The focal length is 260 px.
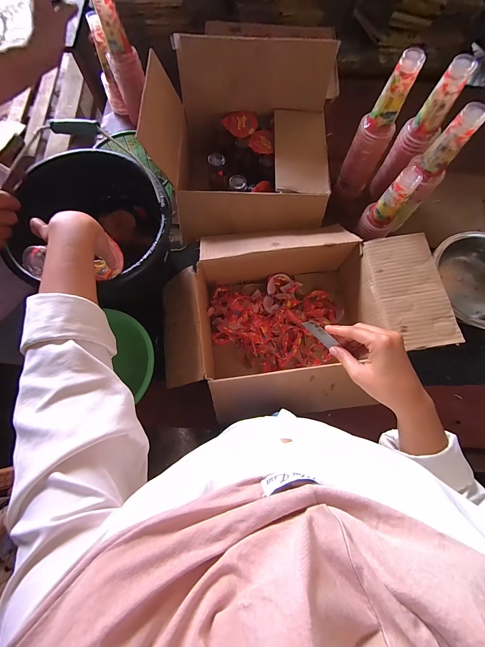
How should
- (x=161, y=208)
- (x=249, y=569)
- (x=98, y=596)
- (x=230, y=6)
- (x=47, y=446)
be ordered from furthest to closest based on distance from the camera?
(x=230, y=6) > (x=161, y=208) > (x=47, y=446) > (x=249, y=569) > (x=98, y=596)

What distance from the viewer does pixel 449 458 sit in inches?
11.09

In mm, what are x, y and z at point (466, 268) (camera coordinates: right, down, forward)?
(524, -129, 611)

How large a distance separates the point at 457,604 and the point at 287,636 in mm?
85

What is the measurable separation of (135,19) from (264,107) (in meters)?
0.526

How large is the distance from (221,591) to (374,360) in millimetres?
241

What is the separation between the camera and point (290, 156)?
23.04 inches

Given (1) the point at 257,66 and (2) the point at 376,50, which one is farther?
(2) the point at 376,50

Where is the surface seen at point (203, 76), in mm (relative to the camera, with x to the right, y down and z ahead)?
(-83, -532, 563)

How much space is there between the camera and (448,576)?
14.1cm

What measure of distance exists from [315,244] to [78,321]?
0.444 meters

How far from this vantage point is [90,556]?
0.510 feet

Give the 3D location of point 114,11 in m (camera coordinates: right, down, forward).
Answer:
(-0.272, -0.666, 0.558)

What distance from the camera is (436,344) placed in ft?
1.524

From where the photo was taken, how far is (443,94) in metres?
0.473

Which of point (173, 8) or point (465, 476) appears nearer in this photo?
point (465, 476)

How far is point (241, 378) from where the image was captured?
0.471 m

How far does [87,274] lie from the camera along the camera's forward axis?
11.40 inches

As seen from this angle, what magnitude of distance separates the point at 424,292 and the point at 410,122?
365mm

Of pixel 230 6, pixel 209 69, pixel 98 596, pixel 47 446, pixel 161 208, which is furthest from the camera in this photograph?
pixel 230 6

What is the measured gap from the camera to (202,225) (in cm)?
63.8

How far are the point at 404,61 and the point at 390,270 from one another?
13.86 inches

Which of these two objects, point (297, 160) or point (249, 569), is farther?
point (297, 160)
